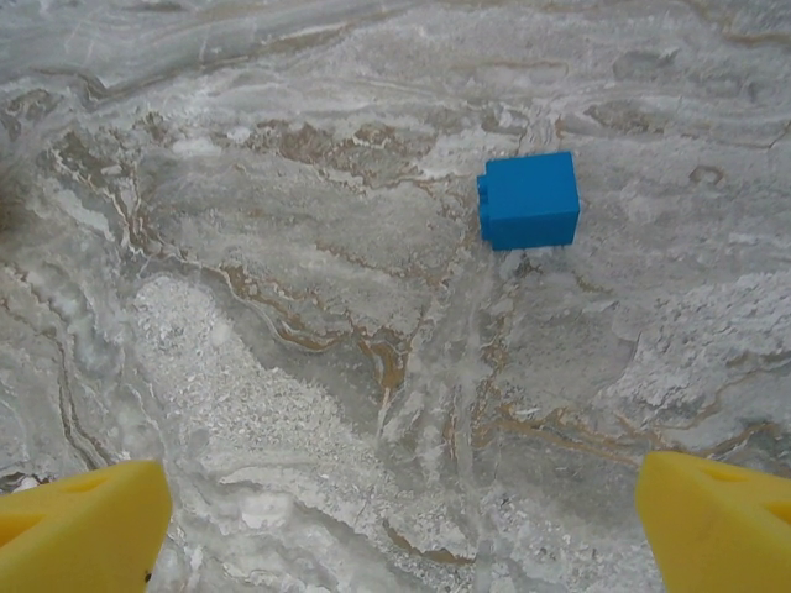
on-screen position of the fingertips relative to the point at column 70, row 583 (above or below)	Above.
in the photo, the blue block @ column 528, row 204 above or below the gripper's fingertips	Above.
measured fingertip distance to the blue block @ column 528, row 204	15.0 centimeters.
